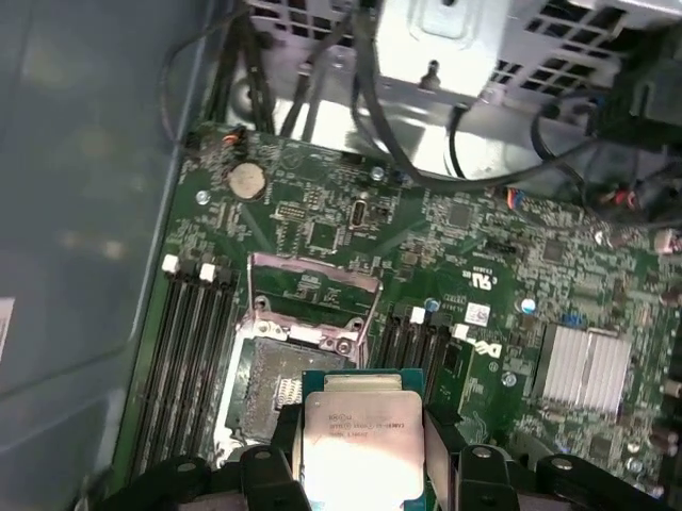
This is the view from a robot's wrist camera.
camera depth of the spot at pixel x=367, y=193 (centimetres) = 23.2
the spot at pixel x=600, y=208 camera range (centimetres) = 23.5
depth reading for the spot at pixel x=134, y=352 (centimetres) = 23.9
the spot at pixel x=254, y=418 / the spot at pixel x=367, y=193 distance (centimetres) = 14.0
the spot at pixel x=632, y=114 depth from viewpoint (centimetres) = 17.1
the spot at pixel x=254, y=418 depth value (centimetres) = 23.6
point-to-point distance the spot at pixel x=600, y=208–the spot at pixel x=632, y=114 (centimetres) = 7.6
